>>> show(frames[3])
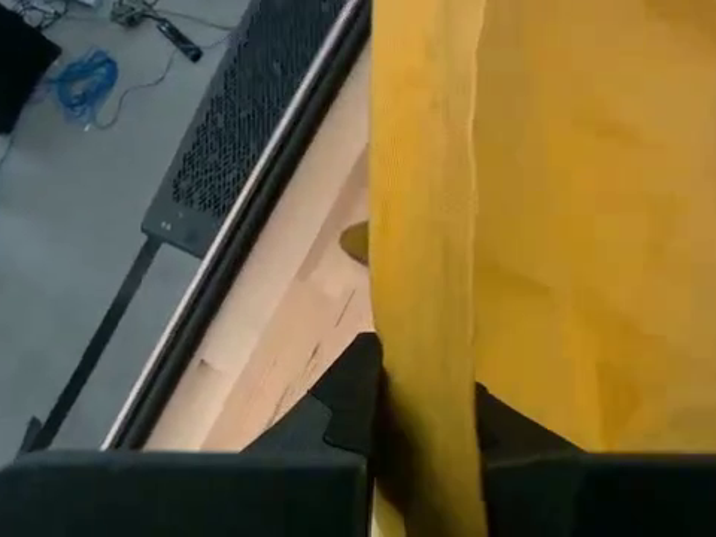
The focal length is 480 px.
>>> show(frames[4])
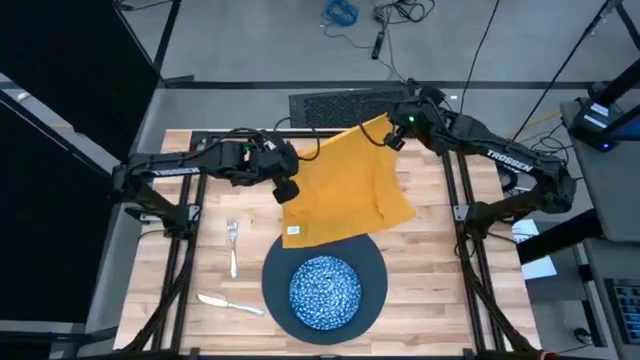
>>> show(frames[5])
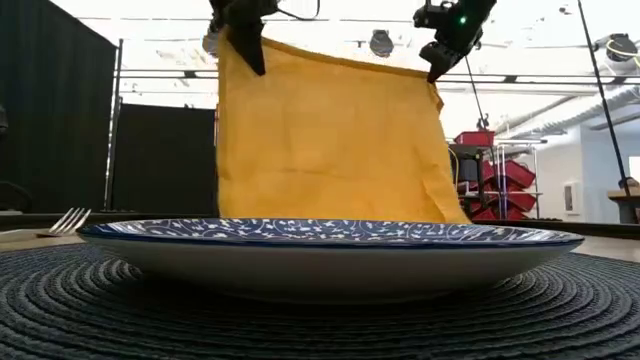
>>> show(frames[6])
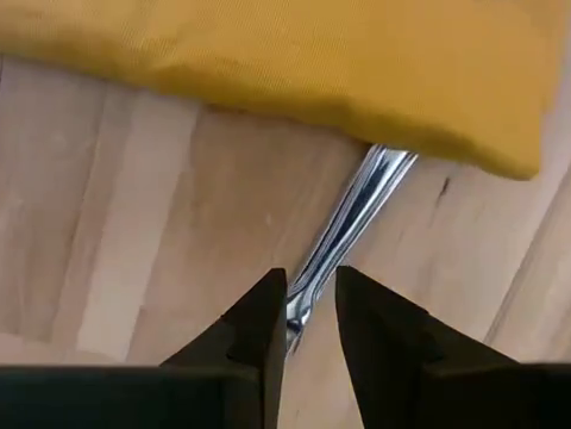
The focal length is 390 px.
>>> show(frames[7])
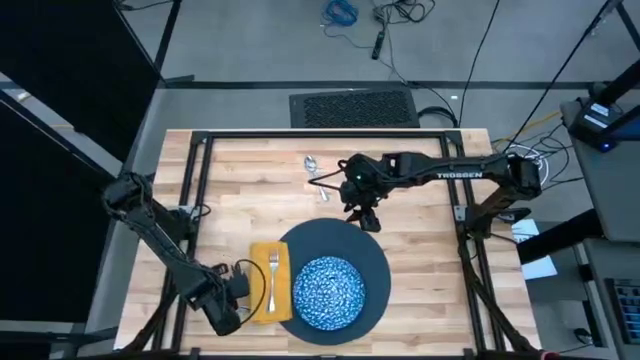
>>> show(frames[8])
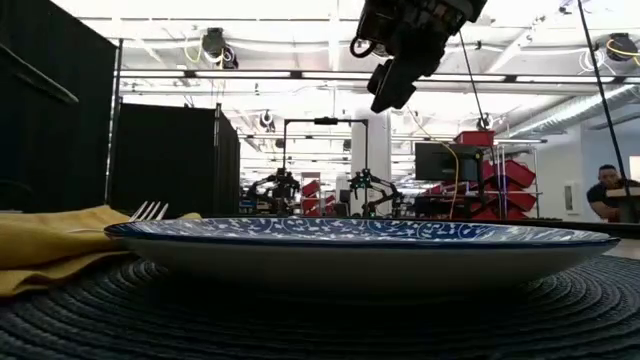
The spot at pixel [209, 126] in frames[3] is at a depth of 2.6 ft.
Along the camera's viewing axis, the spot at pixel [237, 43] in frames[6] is 0.4 ft out.
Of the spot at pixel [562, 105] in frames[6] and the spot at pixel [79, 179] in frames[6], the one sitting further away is the spot at pixel [562, 105] in frames[6].
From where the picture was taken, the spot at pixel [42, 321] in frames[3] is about 5.5 ft away.
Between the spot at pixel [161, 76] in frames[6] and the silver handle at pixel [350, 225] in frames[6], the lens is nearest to the spot at pixel [161, 76] in frames[6].
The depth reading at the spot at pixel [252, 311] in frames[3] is 1.4 ft.
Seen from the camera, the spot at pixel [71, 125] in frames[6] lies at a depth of 0.4 ft.
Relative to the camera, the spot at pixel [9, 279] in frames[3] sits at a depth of 6.0 ft.
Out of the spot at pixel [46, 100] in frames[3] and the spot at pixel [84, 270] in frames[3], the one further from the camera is the spot at pixel [46, 100] in frames[3].
